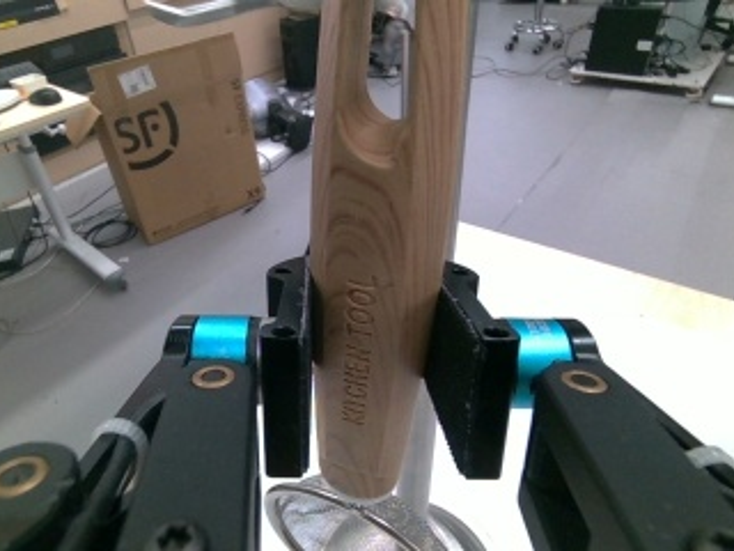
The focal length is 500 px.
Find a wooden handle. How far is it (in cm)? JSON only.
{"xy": [388, 161], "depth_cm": 8.1}
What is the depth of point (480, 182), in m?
2.091
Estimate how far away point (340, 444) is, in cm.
11.2
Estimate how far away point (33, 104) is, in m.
1.352
